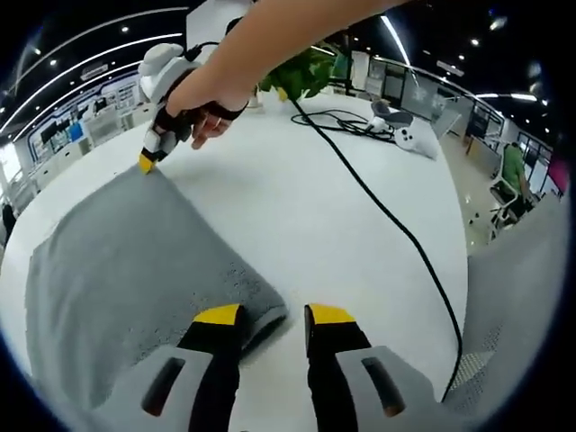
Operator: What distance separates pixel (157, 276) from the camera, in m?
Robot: Pixel (157, 276) lies at roughly 0.134 metres from the camera.
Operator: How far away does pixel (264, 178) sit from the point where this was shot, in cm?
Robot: In camera coordinates, pixel (264, 178) has a depth of 25.1 centimetres.
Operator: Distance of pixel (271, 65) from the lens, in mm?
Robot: From the viewpoint of this photo, pixel (271, 65) is 127 millimetres away.
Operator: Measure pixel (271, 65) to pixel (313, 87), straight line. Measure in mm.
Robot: From pixel (271, 65) to pixel (313, 87) it is 464 millimetres.
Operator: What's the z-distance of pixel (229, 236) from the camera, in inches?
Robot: The camera is separated from pixel (229, 236) by 6.9 inches.
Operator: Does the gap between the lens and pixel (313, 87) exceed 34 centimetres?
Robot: yes
